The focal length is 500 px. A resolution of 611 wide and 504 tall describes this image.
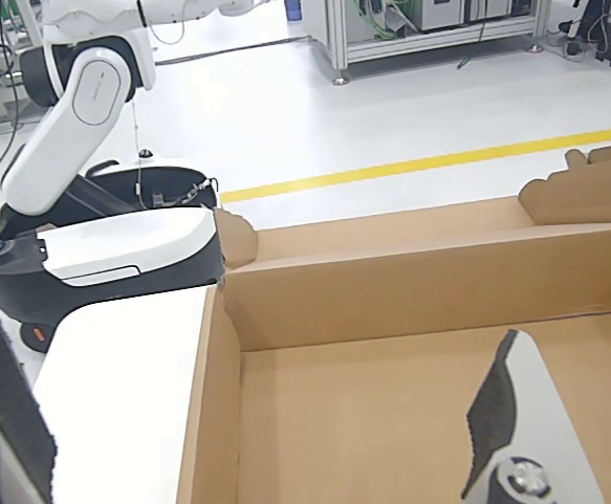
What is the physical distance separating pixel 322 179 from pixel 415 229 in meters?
1.665

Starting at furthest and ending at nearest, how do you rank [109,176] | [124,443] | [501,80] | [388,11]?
[388,11], [501,80], [109,176], [124,443]

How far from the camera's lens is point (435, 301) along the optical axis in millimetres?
377

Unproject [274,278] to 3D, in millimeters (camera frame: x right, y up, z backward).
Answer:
(-23, -19, -369)

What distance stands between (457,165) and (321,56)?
1721mm

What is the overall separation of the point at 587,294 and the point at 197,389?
0.942 ft

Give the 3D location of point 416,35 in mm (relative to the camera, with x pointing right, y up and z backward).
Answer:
(642, 1264, -3155)

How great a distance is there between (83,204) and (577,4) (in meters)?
3.156

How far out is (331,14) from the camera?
295.1cm

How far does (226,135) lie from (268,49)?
1.381 m

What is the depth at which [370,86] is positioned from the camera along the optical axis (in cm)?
296.9

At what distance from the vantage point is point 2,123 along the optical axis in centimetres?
329.4

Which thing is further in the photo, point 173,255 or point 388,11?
point 388,11

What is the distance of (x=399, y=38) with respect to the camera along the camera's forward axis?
10.250 ft

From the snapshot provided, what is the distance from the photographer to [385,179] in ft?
7.101

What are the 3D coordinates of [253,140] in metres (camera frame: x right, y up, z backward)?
(-0.267, 0.559, -2.596)

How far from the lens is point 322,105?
285.0 centimetres

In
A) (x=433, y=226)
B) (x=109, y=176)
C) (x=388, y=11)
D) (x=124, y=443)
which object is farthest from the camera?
(x=388, y=11)

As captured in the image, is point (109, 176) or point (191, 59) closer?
point (109, 176)

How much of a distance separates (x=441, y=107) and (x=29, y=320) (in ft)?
7.137

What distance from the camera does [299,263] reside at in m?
0.368

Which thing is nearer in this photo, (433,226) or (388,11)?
(433,226)

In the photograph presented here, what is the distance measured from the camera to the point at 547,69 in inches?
115.16
